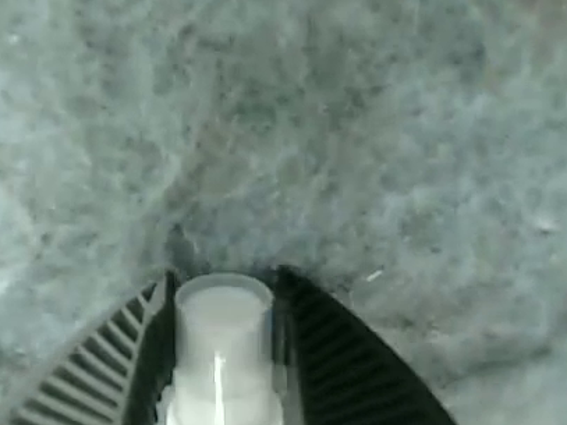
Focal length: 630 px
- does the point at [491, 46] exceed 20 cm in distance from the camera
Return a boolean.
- false
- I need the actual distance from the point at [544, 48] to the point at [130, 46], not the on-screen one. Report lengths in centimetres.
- 6.6 cm
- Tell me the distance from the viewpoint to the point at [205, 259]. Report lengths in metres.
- 0.117 m
